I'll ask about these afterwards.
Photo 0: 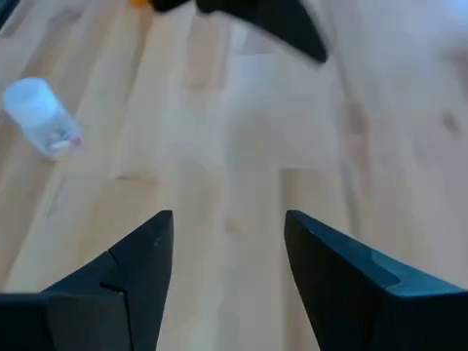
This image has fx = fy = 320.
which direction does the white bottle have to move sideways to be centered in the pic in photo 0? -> right
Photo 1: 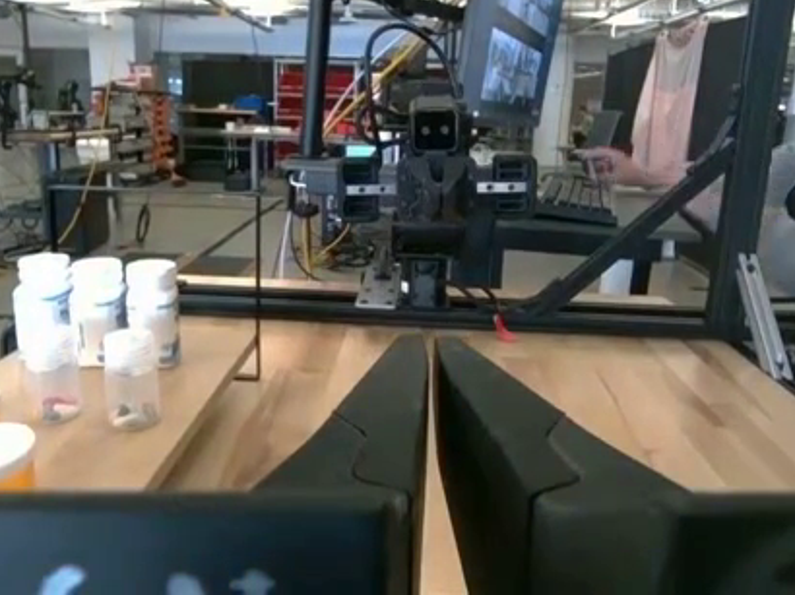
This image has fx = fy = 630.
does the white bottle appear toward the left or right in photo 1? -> left
